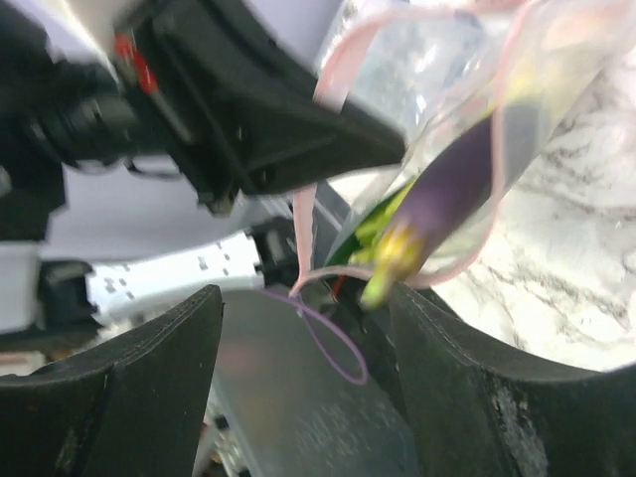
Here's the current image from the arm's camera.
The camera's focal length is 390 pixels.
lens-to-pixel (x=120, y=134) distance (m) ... 0.198
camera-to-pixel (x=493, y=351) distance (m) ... 0.080
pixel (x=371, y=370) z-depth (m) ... 0.538
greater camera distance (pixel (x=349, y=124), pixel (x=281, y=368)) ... pixel (x=281, y=368)
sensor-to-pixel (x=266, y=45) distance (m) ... 0.179
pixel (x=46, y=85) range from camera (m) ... 0.187
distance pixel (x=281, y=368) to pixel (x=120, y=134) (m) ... 0.559
